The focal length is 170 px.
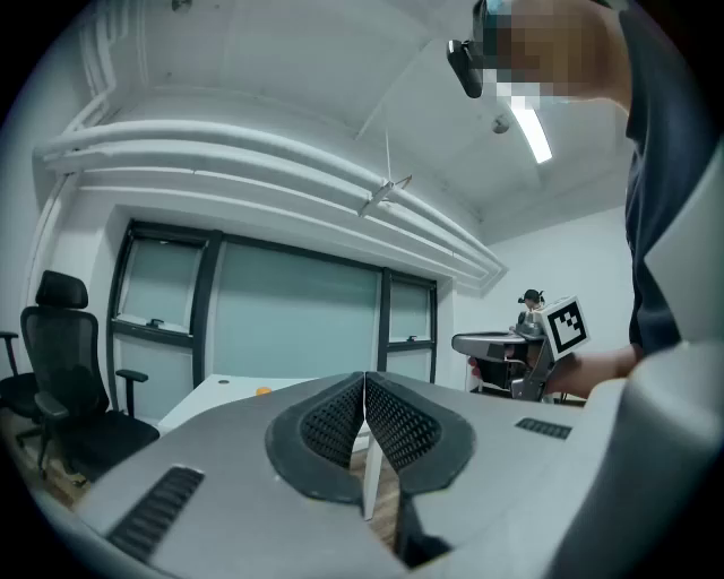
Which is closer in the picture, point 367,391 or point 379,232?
point 367,391

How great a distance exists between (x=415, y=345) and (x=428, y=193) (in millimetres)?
2050

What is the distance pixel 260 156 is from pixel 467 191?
3.006 metres

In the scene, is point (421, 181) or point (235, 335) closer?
point (235, 335)

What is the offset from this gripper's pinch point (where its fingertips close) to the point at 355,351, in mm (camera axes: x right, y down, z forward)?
(-92, 607, 1613)

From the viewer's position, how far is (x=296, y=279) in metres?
1.522

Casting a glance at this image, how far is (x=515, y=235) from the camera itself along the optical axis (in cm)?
229.2

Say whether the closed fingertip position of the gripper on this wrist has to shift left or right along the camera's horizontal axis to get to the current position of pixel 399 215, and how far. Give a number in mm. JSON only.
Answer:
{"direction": "right", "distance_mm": 292}

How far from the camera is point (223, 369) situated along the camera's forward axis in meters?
1.089

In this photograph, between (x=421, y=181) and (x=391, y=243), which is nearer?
(x=391, y=243)

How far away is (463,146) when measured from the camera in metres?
1.643

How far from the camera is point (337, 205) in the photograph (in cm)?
128.4

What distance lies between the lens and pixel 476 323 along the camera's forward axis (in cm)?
250.6

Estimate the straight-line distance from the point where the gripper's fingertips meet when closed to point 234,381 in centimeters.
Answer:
110.7

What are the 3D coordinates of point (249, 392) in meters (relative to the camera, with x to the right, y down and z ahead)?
(-0.577, 0.530, 0.687)

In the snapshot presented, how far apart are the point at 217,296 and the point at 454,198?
11.228ft

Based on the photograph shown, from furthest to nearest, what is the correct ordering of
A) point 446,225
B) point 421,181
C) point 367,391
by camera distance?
point 421,181 → point 446,225 → point 367,391

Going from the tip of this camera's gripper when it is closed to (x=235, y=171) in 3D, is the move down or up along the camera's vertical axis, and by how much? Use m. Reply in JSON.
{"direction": "up", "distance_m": 0.785}

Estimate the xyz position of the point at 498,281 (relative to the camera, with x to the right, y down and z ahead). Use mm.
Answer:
(2337, -127, 2518)

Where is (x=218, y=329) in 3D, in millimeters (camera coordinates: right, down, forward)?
(-1177, 337, 1124)

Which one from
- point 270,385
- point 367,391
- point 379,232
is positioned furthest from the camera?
point 379,232

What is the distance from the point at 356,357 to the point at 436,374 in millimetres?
1281

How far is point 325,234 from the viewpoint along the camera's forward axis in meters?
1.355

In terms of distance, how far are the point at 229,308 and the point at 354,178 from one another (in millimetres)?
1373

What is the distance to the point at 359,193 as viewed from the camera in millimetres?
1138

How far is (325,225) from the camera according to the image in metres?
1.369

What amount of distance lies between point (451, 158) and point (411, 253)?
1.563 m
